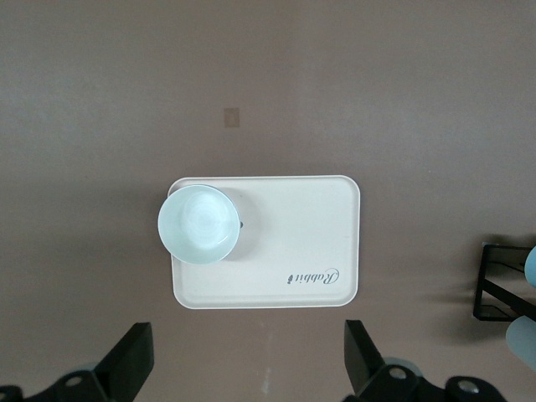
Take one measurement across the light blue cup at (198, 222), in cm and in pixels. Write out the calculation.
Actual size ≈ 12.2 cm
Edge pixels: (186, 186), (211, 262)
Apparent size = sqrt((211 - 186)^2 + (262 - 186)^2) = 80 px
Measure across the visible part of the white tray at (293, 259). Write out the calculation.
Actual size ≈ 22.2 cm
Edge pixels: (263, 176), (265, 307)
Apparent size = sqrt((265 - 263)^2 + (307 - 176)^2) = 131 px
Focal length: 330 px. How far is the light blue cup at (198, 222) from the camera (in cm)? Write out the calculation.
Distance from the camera = focal length * actual size / apparent size = 330 * 12.2 / 80 = 50.3 cm
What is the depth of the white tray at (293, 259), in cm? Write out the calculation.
Distance from the camera = focal length * actual size / apparent size = 330 * 22.2 / 131 = 55.9 cm
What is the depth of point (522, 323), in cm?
47.7
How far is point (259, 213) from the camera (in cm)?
53.1
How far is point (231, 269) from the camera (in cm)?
54.4
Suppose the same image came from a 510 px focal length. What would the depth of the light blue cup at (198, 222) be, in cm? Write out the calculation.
Distance from the camera = focal length * actual size / apparent size = 510 * 12.2 / 80 = 77.8 cm
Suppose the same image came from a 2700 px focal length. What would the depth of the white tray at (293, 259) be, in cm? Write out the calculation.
Distance from the camera = focal length * actual size / apparent size = 2700 * 22.2 / 131 = 457.6 cm
